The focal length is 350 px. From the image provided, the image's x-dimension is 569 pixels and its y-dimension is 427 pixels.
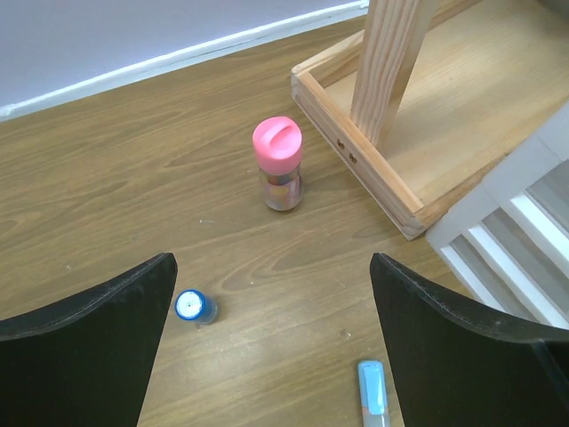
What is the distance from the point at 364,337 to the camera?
35.1 cm

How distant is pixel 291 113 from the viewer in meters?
0.449

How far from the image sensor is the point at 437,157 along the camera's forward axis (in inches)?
16.25

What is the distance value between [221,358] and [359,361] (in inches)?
5.42

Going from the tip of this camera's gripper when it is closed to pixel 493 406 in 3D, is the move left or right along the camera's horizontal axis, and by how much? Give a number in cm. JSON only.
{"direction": "right", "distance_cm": 4.5}

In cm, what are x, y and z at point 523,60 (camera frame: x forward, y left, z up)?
(46.0, -31.6, 20.9)

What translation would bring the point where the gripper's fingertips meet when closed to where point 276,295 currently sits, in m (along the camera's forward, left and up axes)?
(0.220, 0.004, -0.064)

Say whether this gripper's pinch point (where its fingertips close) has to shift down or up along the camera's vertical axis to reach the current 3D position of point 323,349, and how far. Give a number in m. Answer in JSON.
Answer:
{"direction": "down", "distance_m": 0.113}

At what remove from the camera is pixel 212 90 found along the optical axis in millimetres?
467

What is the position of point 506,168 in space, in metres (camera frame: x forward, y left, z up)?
(0.237, -0.151, 0.034)

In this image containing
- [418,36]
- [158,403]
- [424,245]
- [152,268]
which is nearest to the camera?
[152,268]

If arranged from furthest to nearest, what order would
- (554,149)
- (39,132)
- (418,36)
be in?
(39,132) > (418,36) > (554,149)

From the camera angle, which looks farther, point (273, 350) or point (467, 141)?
point (467, 141)

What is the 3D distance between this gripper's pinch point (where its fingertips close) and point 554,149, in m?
0.177

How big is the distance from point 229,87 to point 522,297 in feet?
1.335

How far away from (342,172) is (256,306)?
18.5cm

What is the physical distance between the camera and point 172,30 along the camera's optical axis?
46.5cm

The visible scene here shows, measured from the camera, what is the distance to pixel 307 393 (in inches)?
13.19

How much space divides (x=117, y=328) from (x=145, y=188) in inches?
13.74

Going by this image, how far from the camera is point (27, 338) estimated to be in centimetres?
6.5

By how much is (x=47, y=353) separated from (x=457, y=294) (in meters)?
0.102

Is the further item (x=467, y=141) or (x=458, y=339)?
(x=467, y=141)

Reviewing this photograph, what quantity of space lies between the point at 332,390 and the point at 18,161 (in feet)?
1.535

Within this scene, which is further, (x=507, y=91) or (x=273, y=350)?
(x=507, y=91)

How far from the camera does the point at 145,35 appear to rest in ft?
1.502

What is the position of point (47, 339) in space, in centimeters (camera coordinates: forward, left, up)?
(7.1, 4.9, -2.5)

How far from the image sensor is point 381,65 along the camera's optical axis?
0.282 meters
